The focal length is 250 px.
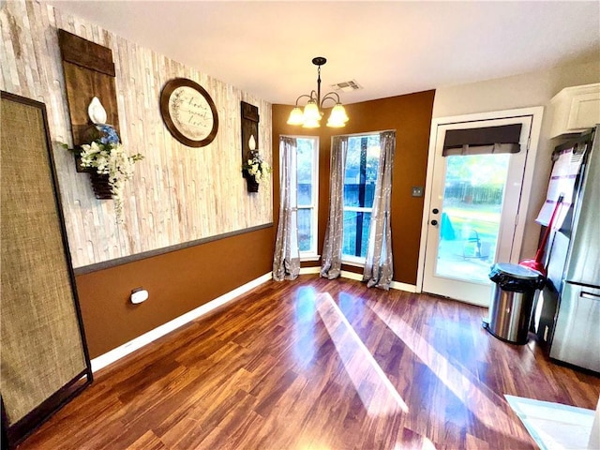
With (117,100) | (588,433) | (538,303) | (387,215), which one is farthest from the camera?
(387,215)

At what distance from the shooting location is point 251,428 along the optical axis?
4.76ft

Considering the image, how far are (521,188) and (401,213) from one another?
1192 millimetres

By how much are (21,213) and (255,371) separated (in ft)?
5.78

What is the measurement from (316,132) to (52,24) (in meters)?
2.68

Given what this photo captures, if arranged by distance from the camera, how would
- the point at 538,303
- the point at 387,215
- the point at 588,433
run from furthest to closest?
the point at 387,215, the point at 538,303, the point at 588,433

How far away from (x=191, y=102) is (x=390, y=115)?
2310 mm

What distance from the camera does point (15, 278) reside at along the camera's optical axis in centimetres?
132

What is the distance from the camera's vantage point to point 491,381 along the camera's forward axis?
179cm

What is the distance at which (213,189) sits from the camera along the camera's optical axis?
2678 mm

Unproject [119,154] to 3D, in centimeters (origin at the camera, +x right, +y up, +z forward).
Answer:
(-122, 48, 167)

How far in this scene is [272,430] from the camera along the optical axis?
4.71 feet

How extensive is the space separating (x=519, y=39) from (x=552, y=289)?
6.53 ft

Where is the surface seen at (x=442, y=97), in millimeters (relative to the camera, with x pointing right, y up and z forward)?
(1632, 1460, 2818)

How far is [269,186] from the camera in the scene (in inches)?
137

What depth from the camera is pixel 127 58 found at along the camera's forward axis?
1.91 m

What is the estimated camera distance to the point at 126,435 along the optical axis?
4.62ft

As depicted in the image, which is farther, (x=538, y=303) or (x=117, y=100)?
(x=538, y=303)

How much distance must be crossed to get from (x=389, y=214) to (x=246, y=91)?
7.72 feet

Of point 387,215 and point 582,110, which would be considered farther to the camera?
point 387,215

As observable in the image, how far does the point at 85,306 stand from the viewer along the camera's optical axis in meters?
1.80

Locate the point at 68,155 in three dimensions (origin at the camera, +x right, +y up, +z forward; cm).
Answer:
(-155, 47, 166)

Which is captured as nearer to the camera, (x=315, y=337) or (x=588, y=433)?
(x=588, y=433)
